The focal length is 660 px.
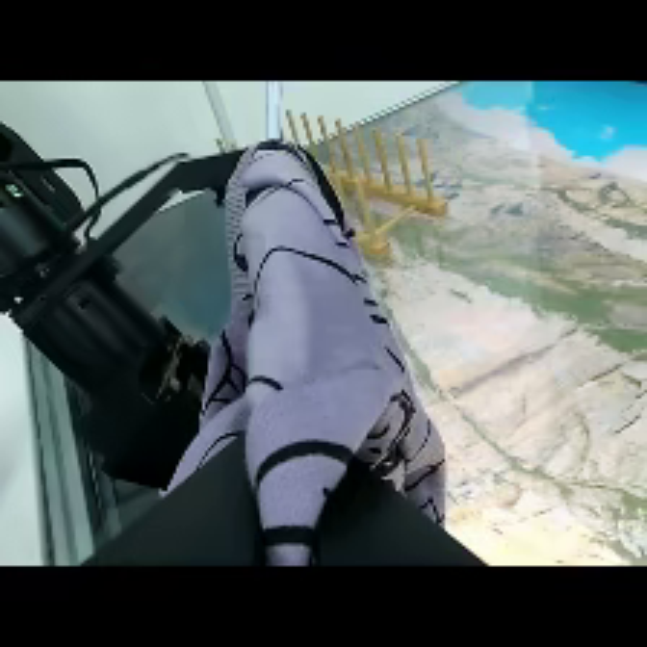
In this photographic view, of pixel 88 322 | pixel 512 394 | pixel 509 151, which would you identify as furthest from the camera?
pixel 509 151

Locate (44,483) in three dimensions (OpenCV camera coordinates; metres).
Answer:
(-0.234, 0.124, 0.658)

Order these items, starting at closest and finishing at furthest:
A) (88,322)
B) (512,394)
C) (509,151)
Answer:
(88,322)
(512,394)
(509,151)

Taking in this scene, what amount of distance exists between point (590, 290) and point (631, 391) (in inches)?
5.78

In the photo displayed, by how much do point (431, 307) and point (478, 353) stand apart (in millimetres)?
95

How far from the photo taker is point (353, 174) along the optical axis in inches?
38.25

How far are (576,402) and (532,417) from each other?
0.122 feet

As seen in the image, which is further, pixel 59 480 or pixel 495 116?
pixel 495 116

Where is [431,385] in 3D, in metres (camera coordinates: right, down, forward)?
(0.140, 0.025, 0.613)

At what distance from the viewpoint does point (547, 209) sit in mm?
785

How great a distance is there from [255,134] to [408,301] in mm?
612

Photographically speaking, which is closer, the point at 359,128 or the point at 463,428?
the point at 463,428

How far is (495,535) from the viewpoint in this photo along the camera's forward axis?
47.3 centimetres

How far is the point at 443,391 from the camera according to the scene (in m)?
0.602

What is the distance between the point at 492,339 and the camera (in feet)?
2.093

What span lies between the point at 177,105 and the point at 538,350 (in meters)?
0.765

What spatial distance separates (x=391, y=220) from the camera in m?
0.861

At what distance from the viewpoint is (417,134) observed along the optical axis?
106.2 centimetres

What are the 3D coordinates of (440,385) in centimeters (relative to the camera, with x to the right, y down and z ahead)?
(14.7, 2.5, 60.9)

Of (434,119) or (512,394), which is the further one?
(434,119)

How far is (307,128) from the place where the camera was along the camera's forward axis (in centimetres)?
113.5

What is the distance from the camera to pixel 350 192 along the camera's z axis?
3.158ft

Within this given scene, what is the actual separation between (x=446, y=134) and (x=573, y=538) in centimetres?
74.9
